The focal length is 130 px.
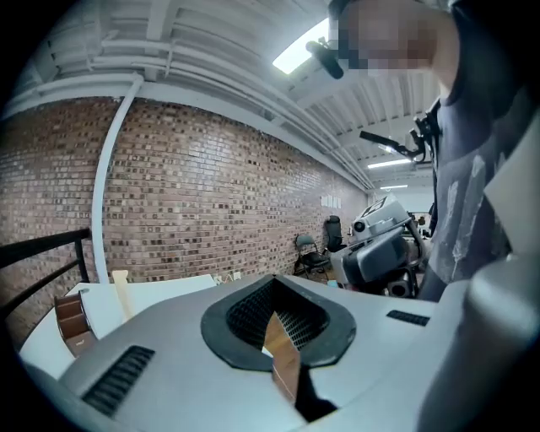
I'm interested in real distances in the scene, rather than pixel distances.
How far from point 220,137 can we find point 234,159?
30.4 cm

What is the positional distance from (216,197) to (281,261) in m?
1.31

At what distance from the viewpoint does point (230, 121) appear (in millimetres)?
1330

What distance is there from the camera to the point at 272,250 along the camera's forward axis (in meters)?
1.78

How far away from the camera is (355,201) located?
13.916 feet

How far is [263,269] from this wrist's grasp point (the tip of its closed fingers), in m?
1.73

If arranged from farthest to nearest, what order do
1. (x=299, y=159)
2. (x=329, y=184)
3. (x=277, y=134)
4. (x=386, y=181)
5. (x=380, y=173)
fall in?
1. (x=386, y=181)
2. (x=380, y=173)
3. (x=329, y=184)
4. (x=299, y=159)
5. (x=277, y=134)

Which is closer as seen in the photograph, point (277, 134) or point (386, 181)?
point (277, 134)

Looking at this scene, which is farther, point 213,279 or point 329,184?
point 329,184

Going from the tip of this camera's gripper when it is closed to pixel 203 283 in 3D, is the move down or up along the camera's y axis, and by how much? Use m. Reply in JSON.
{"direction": "down", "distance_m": 0.301}

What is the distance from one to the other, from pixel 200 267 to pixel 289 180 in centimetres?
171.9

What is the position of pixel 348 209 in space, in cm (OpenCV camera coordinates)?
(241.4, -19.2, 368.2)

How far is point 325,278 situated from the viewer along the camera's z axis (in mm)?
1981

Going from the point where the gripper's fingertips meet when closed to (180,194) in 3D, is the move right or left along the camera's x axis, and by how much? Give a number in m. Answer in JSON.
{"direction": "left", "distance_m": 0.877}

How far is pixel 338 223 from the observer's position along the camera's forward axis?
2.71m

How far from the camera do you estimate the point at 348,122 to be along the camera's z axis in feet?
6.16

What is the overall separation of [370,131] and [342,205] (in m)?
2.04

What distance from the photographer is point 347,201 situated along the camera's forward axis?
3.62 m

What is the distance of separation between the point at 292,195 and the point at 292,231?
0.59 meters

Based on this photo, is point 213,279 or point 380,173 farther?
point 380,173

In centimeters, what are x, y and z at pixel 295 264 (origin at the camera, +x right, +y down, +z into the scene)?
(41.2, 83.6, 208.0)

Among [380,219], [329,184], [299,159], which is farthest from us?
[329,184]

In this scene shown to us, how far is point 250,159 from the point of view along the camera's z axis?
60.24 inches

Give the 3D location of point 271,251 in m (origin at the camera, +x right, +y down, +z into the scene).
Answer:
(-0.005, 0.515, 1.772)

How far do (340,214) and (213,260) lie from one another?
10.711 feet

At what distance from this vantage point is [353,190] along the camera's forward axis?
4.13m

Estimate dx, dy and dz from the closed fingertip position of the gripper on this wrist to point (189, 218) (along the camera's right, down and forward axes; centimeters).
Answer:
(-81.3, -3.0, 101.6)
